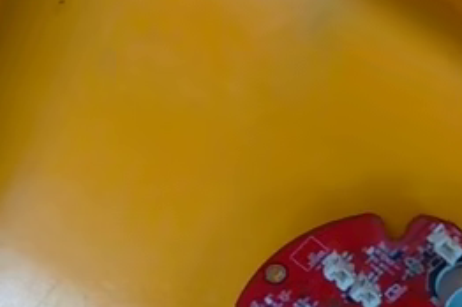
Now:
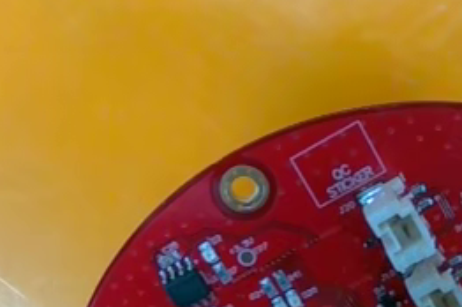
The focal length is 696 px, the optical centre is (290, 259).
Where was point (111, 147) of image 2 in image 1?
[163, 206]
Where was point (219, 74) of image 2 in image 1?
[218, 166]
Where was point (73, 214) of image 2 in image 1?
[144, 243]
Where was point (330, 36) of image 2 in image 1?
[276, 144]
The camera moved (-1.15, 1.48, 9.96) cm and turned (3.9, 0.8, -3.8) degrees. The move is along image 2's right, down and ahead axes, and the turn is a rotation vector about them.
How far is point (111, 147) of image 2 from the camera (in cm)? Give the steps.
In image 1: (163, 206)
Lens distortion: small
With the camera's turn undone = (163, 206) rotated by (-3.9, -0.8, 3.8) degrees = (156, 245)
Shift in y = 245 - 147 = 98 px
Pixels from centre = 245 - 259 = -14 px
Depth = (focal length * move down - pixels from centre * move ahead) / shift = (696 * 1.48 - (-14) * 9.96) / 98 = (1030.08 - (-139.44)) / 98 = 1169.52 / 98 = 11.9 cm
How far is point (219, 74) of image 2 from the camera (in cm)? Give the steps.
In image 1: (218, 166)
Lens distortion: small
With the camera's turn undone = (218, 166) rotated by (-3.9, -0.8, 3.8) degrees = (213, 209)
Shift in y = 209 - 74 = 135 px
Pixels from centre = 209 - 259 = -50 px
Depth = (focal length * move down - pixels from centre * move ahead) / shift = (696 * 1.48 - (-50) * 9.96) / 135 = (1030.08 - (-498)) / 135 = 1528.08 / 135 = 11.3 cm
